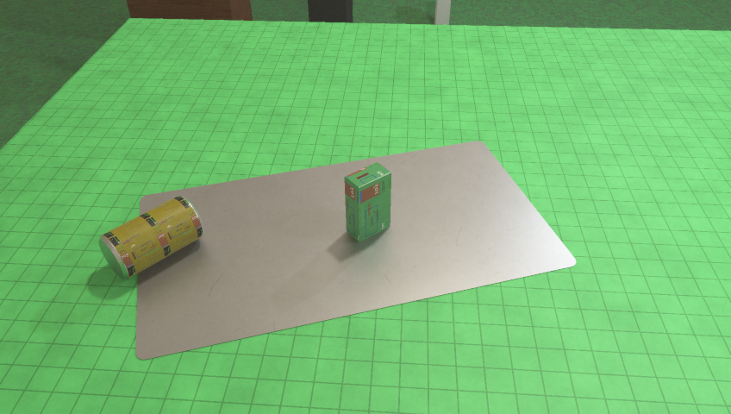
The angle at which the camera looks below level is 39 degrees.
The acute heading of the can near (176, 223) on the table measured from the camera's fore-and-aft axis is 45 degrees.
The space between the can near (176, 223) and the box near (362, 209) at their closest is 19.8 centimeters.
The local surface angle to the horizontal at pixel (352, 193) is 90 degrees.
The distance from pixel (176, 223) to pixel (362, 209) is 24.9 centimeters.
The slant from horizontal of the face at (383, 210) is 90 degrees.
